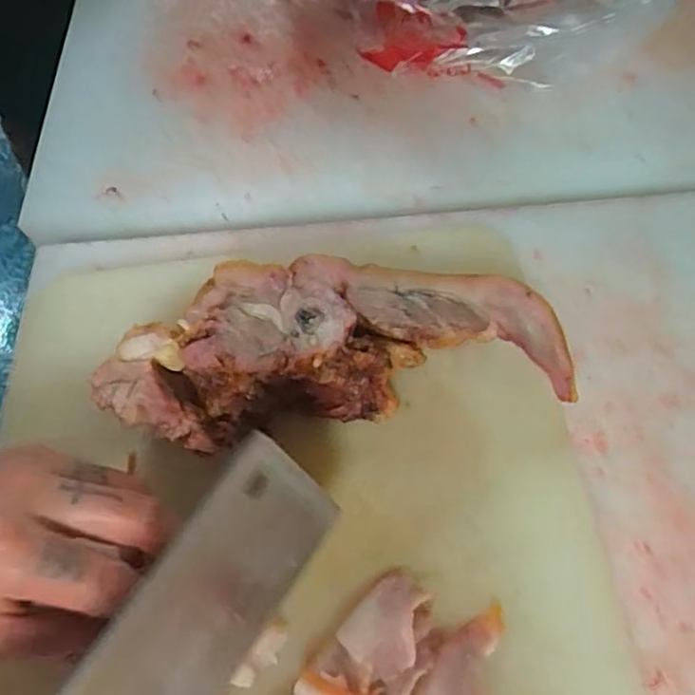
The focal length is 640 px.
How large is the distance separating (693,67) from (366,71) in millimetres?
269

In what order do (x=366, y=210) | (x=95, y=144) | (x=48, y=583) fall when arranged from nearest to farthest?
(x=48, y=583) → (x=366, y=210) → (x=95, y=144)

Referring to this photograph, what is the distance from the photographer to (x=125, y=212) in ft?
1.607

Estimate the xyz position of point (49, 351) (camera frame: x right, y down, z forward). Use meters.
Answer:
(-0.202, 0.003, 0.435)

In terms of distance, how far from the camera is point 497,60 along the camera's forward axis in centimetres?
49.5

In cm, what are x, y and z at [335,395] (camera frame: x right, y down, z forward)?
(-0.6, 2.5, 33.8)

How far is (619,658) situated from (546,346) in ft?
0.522

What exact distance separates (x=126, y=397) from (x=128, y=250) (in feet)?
0.588

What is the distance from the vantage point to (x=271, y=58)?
1.844ft

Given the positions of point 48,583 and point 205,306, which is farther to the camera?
point 205,306

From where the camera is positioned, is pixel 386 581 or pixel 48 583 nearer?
pixel 48 583

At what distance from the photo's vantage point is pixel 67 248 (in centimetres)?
46.5

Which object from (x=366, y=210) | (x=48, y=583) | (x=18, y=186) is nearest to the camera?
(x=48, y=583)

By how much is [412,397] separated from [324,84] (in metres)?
0.313

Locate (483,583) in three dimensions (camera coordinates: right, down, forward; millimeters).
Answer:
(67, 117, 318)

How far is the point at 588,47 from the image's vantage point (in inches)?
18.73

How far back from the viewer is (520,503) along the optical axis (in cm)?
33.2

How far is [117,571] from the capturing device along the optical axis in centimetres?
26.4

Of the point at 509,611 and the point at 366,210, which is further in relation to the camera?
the point at 366,210

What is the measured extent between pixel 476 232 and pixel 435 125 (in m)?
0.109

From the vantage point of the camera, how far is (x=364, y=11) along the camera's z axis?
0.535 m

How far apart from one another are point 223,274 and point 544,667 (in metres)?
0.248

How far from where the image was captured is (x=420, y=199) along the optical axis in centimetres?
47.6
